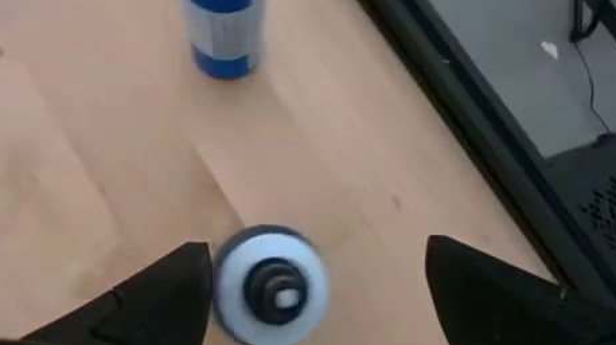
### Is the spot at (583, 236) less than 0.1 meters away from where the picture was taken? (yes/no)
No.

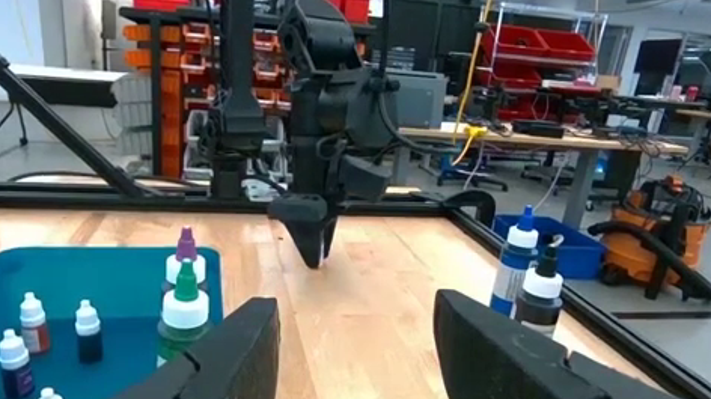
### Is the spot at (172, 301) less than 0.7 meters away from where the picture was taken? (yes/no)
Yes.

